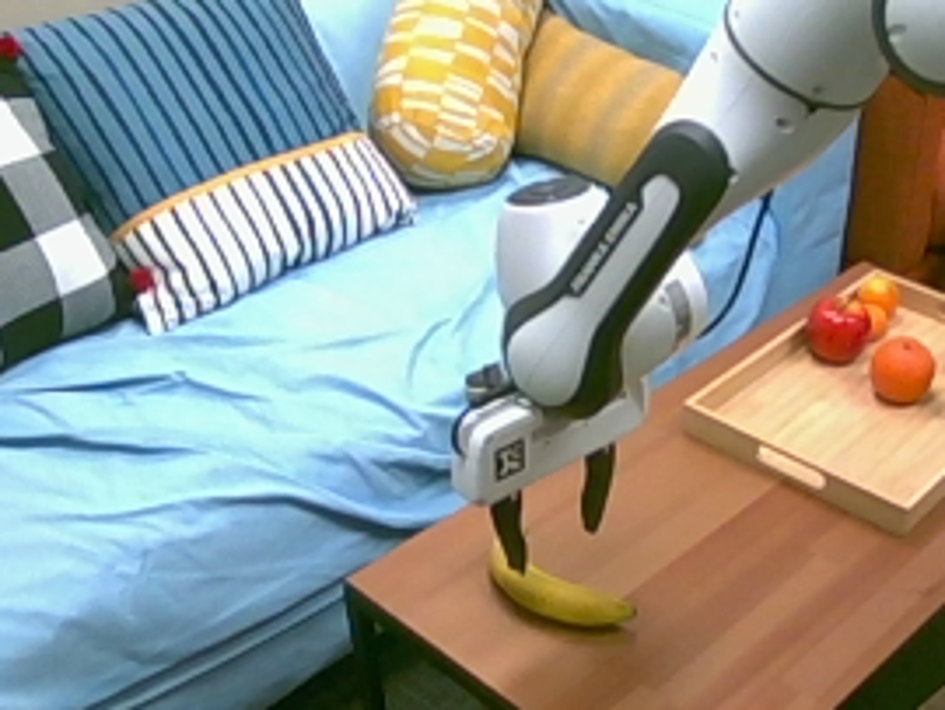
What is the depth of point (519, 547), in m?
1.218
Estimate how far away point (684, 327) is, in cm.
106.5
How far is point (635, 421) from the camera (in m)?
1.254
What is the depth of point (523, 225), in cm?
107.5
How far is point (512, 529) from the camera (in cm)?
120.6
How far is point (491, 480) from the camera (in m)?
1.150
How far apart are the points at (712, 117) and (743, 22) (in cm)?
6.2
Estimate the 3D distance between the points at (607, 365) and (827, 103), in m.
0.238
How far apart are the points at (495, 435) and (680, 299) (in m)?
0.197
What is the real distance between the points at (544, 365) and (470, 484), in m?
0.188
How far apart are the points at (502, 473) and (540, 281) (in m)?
0.172
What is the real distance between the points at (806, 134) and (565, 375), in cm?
24.0
